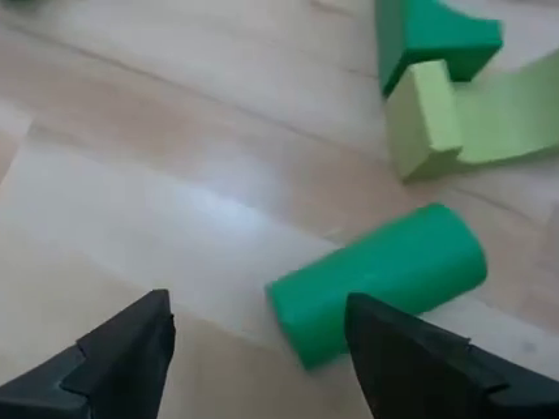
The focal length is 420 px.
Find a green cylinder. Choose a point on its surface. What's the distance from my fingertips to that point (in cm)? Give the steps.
Where the fingertips would meet: pixel (265, 309), depth ≈ 10.9 cm
Green cylinder: pixel (413, 264), depth ≈ 12.1 cm
Forward = object depth - fingertip depth = 12.1 - 10.9 = 1.2 cm
Right of the fingertips ≈ 4.4 cm
Down from the fingertips ≈ -1.1 cm
Distance = √(forward² + right² + down²) = √(1.2² + 4.4² + (-1.1)²) = 4.7 cm
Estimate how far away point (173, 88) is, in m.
0.17
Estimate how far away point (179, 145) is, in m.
0.16
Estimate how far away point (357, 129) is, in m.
0.16
